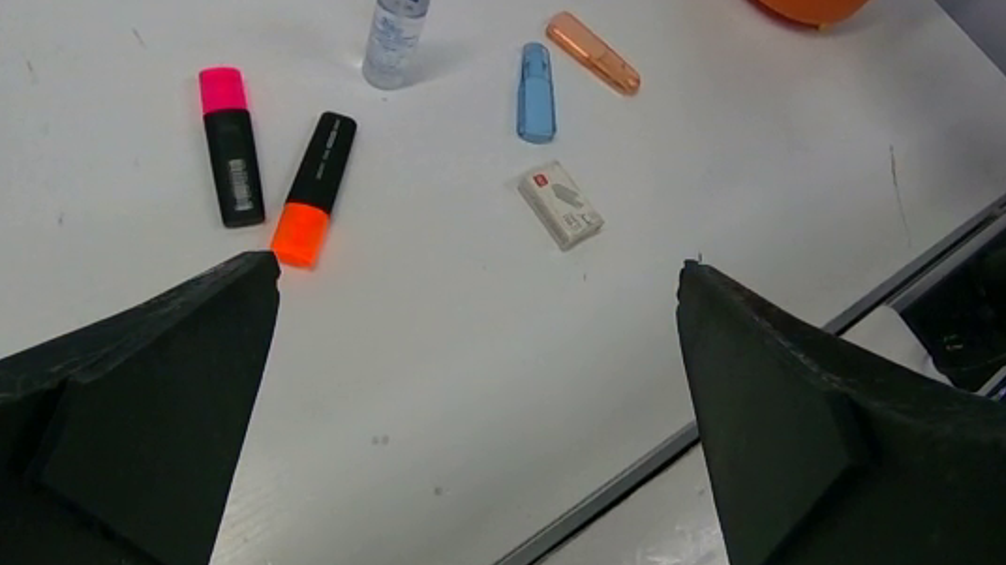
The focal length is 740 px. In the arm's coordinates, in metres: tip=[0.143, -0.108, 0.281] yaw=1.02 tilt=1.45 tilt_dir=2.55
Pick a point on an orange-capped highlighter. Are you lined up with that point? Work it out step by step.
Orange-capped highlighter: at (301, 231)
Going straight down, the gripper lands at: (333, 496)
Gap right in the picture ≈ -0.037 m
Gap up in the picture ≈ 0.137 m
Picture right, in the arm's axes = (cos(yaw), sin(yaw)) = (cos(1.02), sin(1.02)) = (0.523, 0.852)
Picture up, in the arm's axes = (-sin(yaw), cos(yaw)) = (-0.852, 0.523)
Move = gap right × picture right + gap up × picture up = -0.037 × (0.523, 0.852) + 0.137 × (-0.852, 0.523) = (-0.136, 0.040) m
Target = tip + move = (0.143, -0.108) + (-0.136, 0.040) = (0.007, -0.068) m
Distance to move = √((-0.136)² + 0.040²) = 0.142 m
Lined up (within 0.02 m)? 0.142 ≥ 0.02, so no
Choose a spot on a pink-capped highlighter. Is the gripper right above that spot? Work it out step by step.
Pink-capped highlighter: at (222, 85)
Going straight down, the gripper lands at: (333, 496)
Gap right in the picture ≈ -0.098 m
Gap up in the picture ≈ 0.226 m
Picture right, in the arm's axes = (cos(yaw), sin(yaw)) = (cos(1.02), sin(1.02)) = (0.523, 0.852)
Picture up, in the arm's axes = (-sin(yaw), cos(yaw)) = (-0.852, 0.523)
Move = gap right × picture right + gap up × picture up = -0.098 × (0.523, 0.852) + 0.226 × (-0.852, 0.523) = (-0.244, 0.035) m
Target = tip + move = (0.143, -0.108) + (-0.244, 0.035) = (-0.101, -0.073) m
Distance to move = √((-0.244)² + 0.035²) = 0.246 m
Lined up (within 0.02 m)? 0.246 ≥ 0.02, so no
